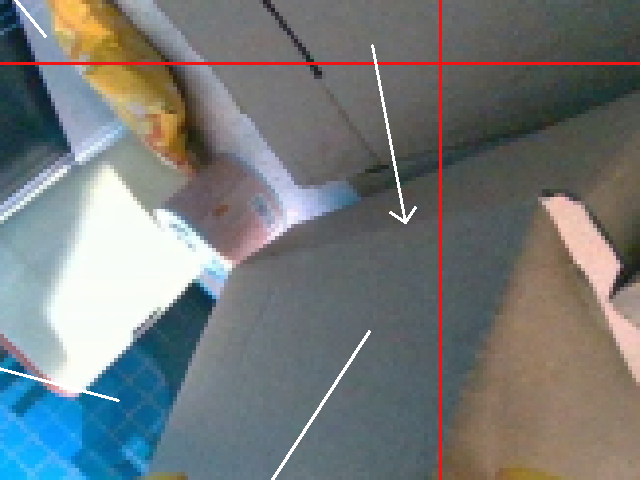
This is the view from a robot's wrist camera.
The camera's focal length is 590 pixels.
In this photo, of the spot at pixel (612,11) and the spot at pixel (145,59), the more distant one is the spot at pixel (145,59).
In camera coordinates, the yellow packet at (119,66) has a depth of 37 centimetres.
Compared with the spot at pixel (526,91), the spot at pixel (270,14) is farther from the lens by 8 centimetres.
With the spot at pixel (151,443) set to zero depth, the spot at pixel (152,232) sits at -36 centimetres.
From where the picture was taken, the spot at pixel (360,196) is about 34 centimetres away.
